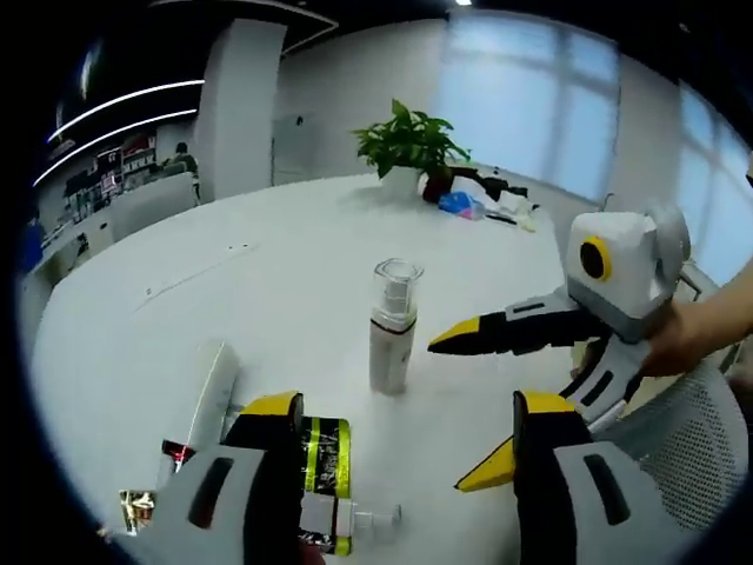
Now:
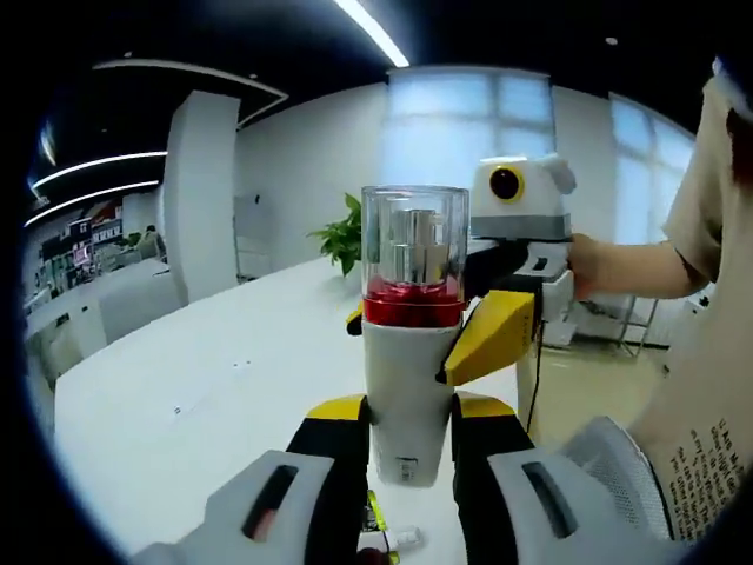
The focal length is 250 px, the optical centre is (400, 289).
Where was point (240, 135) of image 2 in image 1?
[285, 62]
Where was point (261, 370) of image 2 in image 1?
[258, 254]
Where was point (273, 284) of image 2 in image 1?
[301, 189]
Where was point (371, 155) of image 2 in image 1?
[424, 86]
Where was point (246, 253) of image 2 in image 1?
[283, 173]
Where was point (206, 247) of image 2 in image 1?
[241, 166]
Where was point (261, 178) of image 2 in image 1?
[305, 102]
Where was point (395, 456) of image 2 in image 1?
moved
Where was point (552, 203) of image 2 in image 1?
moved
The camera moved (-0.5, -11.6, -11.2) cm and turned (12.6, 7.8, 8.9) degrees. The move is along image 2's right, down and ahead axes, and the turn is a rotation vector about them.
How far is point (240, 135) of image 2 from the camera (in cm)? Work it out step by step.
Match in image 1: (285, 62)
Lens distortion: too large to triangulate
Depth by eye ≈ 248.5 cm
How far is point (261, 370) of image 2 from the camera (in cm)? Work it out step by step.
Match in image 1: (258, 254)
Lens distortion: too large to triangulate
Depth by eye ≈ 48.2 cm
